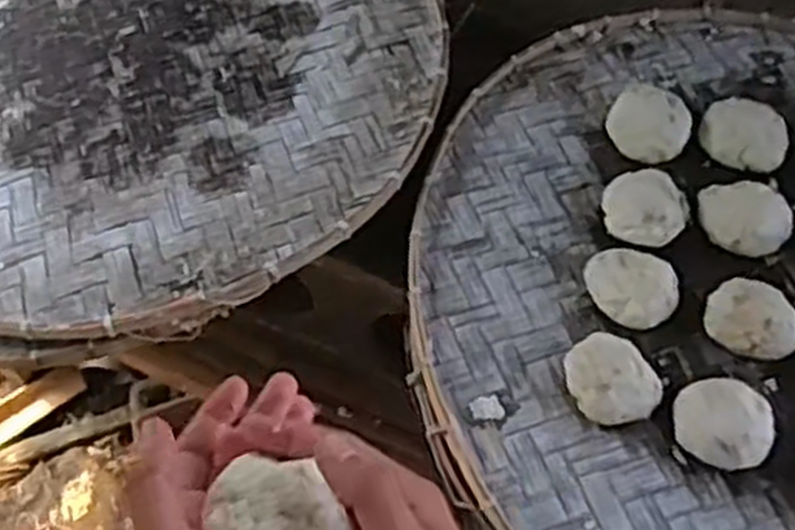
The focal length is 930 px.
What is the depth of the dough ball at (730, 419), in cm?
79.5
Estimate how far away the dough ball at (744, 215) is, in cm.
90.4
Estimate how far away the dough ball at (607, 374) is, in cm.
81.7
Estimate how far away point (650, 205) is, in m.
0.898
